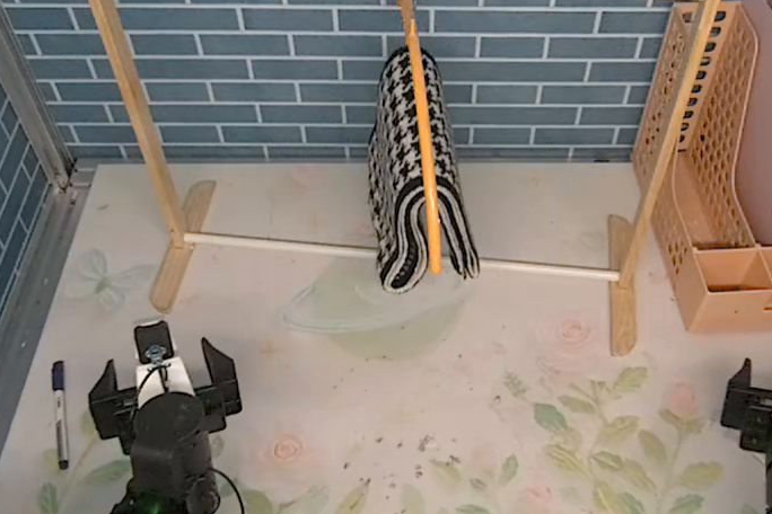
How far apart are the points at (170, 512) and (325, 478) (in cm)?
24.3
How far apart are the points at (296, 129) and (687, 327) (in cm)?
61.7
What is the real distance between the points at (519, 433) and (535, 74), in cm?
48.8
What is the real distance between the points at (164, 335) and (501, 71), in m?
0.604
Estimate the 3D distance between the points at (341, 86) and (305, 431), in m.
0.475
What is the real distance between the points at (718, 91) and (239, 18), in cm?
64.1
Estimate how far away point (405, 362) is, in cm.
102.2
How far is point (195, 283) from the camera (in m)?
1.097
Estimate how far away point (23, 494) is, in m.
0.919
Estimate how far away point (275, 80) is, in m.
1.159
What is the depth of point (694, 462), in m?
0.939
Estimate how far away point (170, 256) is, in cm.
112.2
